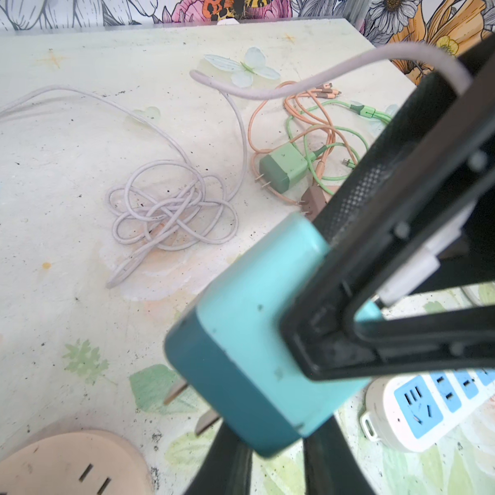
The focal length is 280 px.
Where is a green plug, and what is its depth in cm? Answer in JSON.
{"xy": [284, 168], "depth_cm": 31.5}
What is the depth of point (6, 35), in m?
0.354
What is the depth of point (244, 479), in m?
0.075
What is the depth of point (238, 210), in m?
0.308
